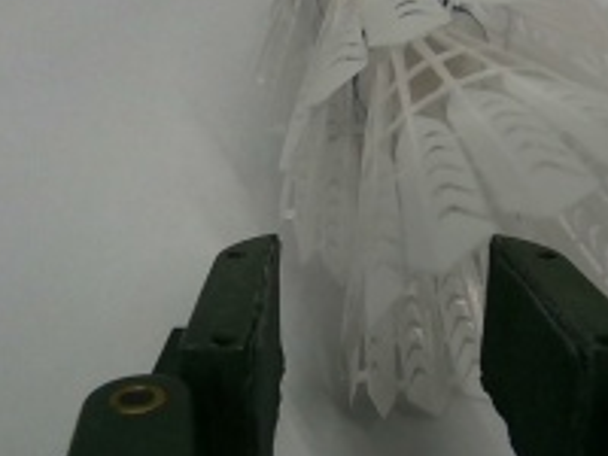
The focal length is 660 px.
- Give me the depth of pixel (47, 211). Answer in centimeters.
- 13 centimeters
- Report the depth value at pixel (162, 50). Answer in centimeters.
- 16 centimeters
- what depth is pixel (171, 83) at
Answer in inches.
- 6 inches
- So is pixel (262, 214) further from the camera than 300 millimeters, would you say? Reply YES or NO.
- NO
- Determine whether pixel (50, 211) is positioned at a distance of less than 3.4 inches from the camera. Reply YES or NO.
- NO
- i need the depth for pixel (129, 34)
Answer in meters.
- 0.16 meters
